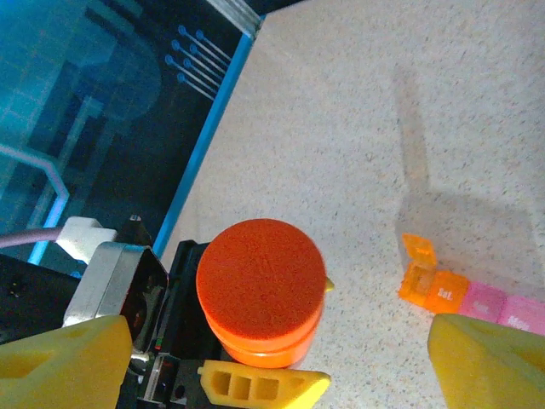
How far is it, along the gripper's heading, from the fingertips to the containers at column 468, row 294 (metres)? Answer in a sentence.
Ignoring sideways offset, the containers at column 468, row 294 is ahead of the fingertips along the gripper's pointing direction by 0.154 m.
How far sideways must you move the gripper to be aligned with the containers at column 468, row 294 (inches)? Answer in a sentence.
The left/right displacement of the containers at column 468, row 294 relative to the tool tip is 6.5 in right.
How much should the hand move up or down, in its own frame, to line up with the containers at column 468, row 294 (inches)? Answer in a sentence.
For the arm to point straight at the containers at column 468, row 294, its up/down shift in the gripper's frame is 4.7 in down.
